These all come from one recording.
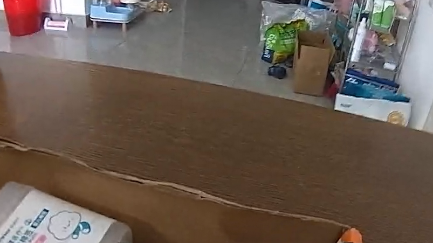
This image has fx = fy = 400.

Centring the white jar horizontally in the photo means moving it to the right.
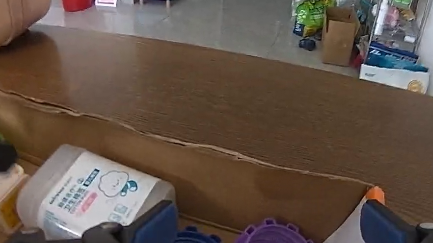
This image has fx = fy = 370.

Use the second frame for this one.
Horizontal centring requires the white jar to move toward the right.
